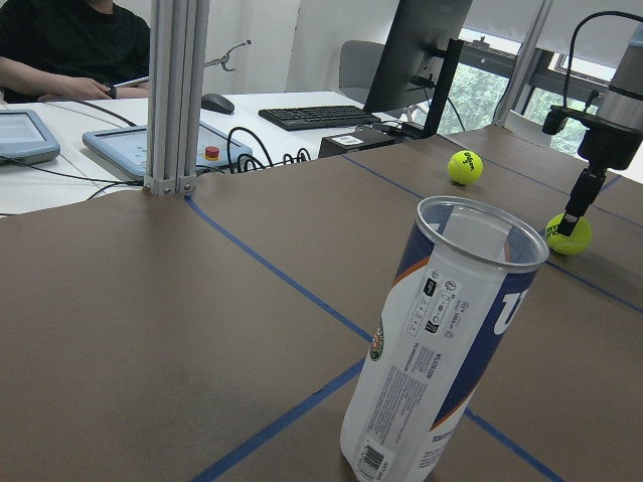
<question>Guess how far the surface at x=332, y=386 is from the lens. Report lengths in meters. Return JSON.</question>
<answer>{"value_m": 0.424}</answer>
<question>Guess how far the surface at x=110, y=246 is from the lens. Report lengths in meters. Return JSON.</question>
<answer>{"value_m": 0.533}</answer>
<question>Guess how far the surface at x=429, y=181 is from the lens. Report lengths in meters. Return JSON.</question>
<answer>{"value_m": 0.936}</answer>
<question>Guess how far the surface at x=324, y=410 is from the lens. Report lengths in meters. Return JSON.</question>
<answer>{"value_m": 0.400}</answer>
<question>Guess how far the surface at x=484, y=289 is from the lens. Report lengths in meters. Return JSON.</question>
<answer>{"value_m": 0.245}</answer>
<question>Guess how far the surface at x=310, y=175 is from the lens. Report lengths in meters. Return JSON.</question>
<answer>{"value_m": 0.837}</answer>
